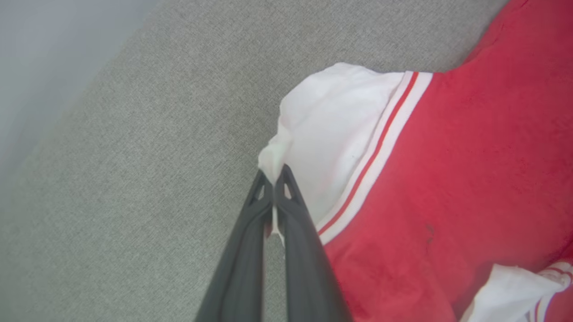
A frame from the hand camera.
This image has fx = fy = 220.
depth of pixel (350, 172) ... 15.5 centimetres
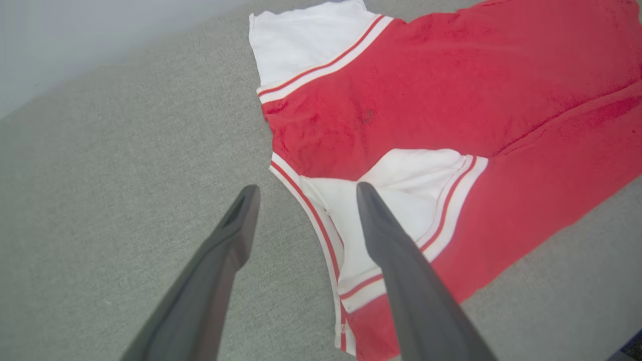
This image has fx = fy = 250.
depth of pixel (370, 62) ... 25.8 centimetres
